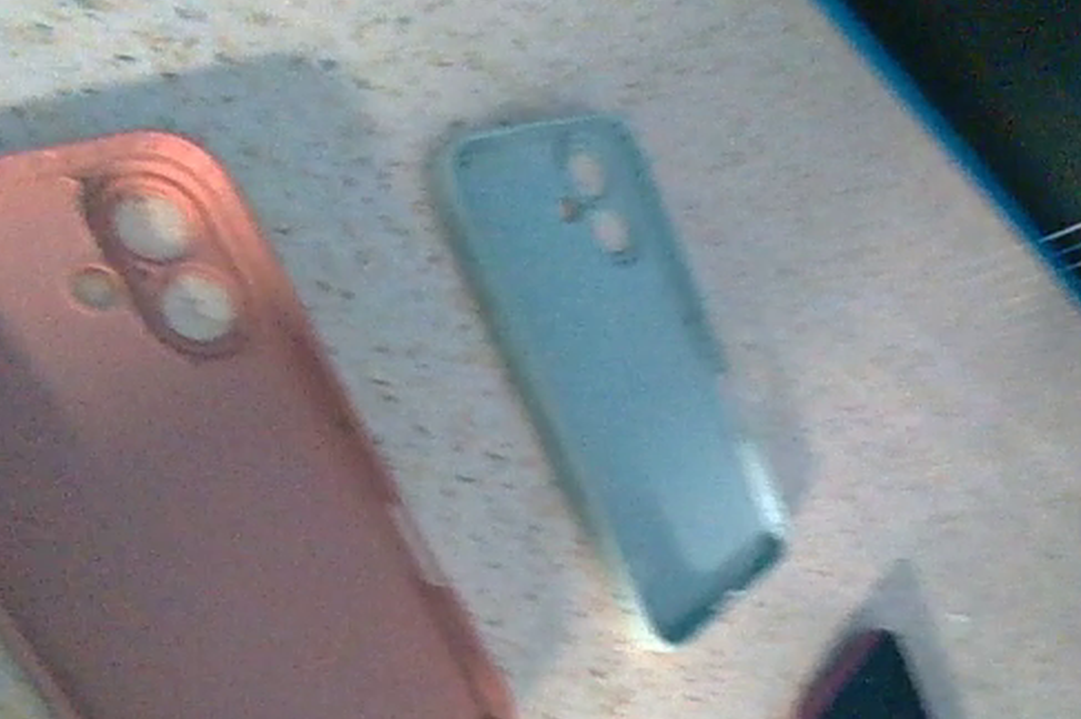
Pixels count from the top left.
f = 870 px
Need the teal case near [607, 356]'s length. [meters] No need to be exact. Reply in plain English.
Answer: around 0.15 meters
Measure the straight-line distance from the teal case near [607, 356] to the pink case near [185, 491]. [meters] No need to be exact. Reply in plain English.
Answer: 0.12 meters
